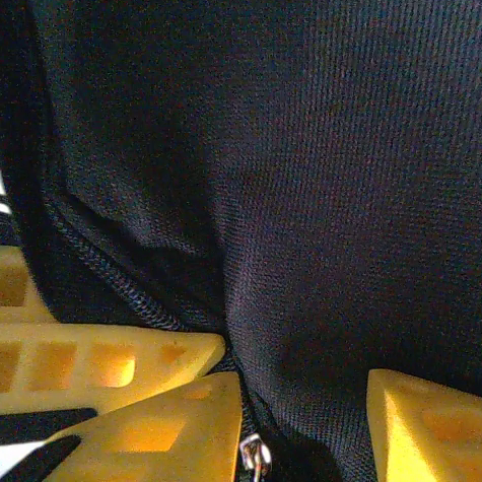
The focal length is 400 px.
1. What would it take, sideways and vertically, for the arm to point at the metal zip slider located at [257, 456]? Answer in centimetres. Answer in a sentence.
Along its own axes, the gripper should go toward the metal zip slider located at [257, 456] by 1.3 cm to the left and 2.8 cm down.
